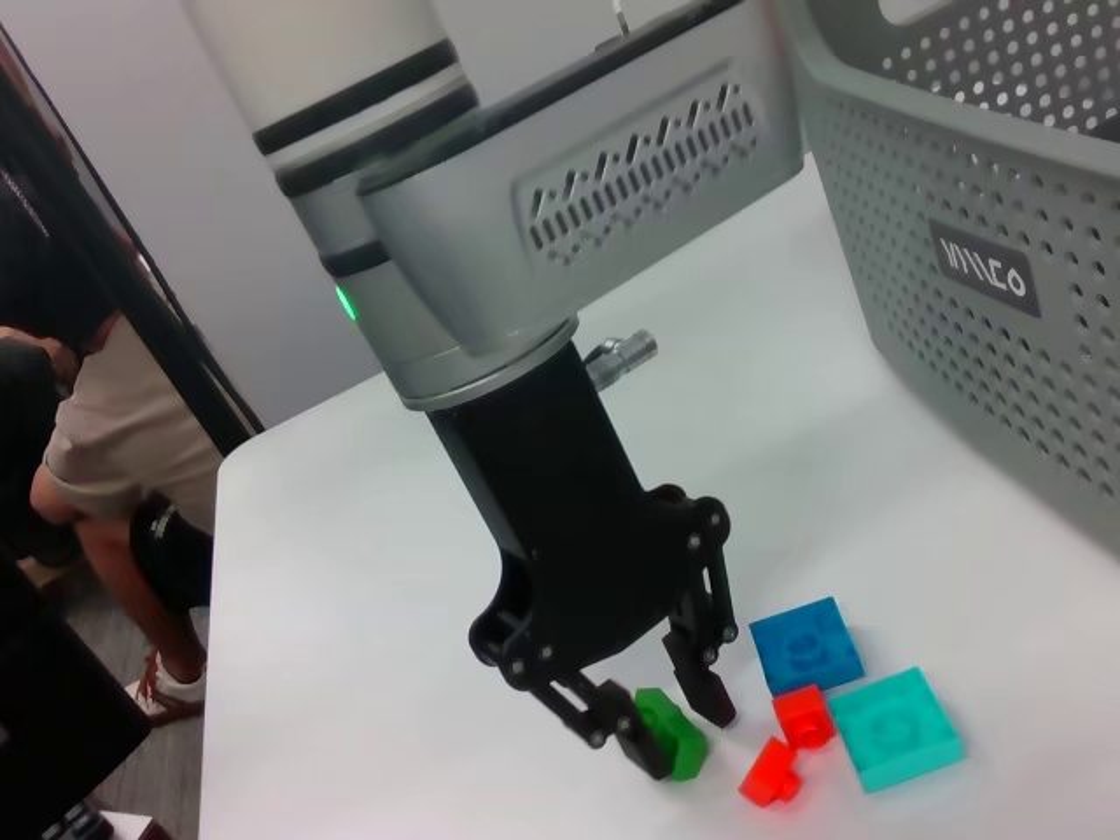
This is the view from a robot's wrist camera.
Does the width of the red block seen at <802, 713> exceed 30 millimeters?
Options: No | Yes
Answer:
No
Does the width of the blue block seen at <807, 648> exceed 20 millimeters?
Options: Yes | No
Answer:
Yes
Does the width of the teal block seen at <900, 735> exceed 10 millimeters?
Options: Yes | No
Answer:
Yes
